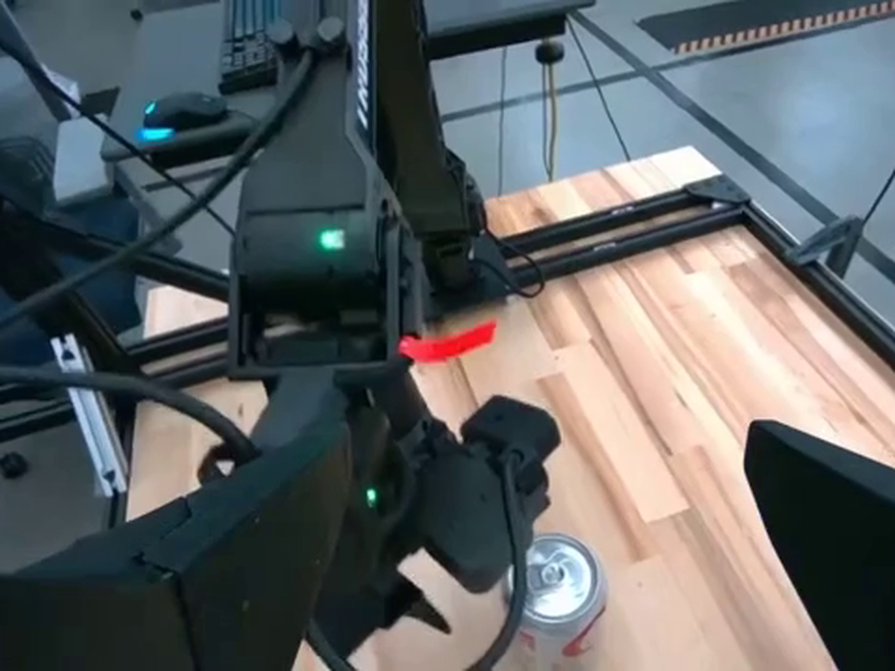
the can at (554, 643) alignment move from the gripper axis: right 2.3 cm / down 23.9 cm
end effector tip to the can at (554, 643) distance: 29.7 cm
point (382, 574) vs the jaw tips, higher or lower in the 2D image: lower
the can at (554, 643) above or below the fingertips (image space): below
